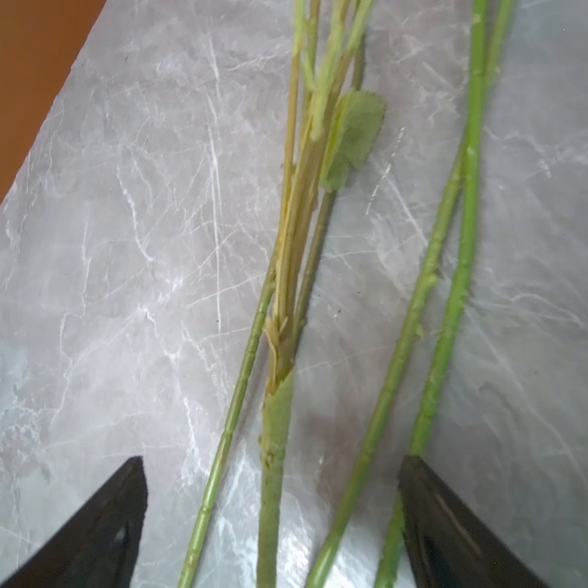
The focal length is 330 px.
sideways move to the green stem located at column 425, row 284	right: 6.1 centimeters
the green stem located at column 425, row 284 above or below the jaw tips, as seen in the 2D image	above
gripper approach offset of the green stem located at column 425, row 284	5.2 centimeters
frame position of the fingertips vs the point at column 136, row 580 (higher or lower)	higher
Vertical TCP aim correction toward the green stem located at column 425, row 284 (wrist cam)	up
